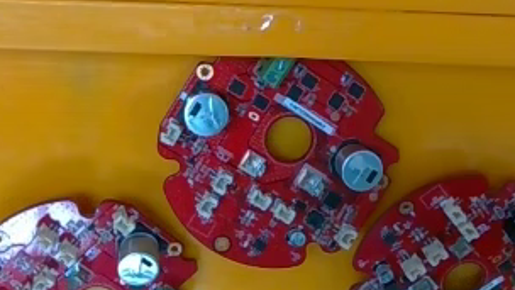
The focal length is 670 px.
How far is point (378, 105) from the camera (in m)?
0.267
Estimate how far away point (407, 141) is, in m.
0.275
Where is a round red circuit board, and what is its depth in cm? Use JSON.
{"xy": [229, 189], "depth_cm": 26.2}
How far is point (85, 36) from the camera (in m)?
0.190
